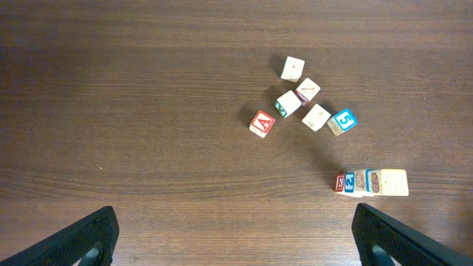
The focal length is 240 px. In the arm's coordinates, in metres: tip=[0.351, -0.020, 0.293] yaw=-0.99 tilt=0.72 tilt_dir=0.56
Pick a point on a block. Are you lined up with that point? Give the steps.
Block: pixel (293, 69)
Going straight down, the gripper lands at: (233, 202)
Offset right in the image ≈ 0.100 m
Offset up in the image ≈ 0.218 m
Image right, in the arm's axes = (cos(yaw), sin(yaw)) = (cos(-0.99), sin(-0.99)) = (0.549, -0.836)
Image up, in the arm's axes = (-sin(yaw), cos(yaw)) = (0.836, 0.549)
Move = offset right × image right + offset up × image up = 0.100 × (0.549, -0.836) + 0.218 × (0.836, 0.549) = (0.237, 0.036) m
New position = tip + move = (0.351, -0.020) + (0.237, 0.036) = (0.588, 0.016) m
Length of the move = √(0.237² + 0.036²) = 0.240 m
Lined up (within 0.02 m)? 0.240 ≥ 0.02, so no
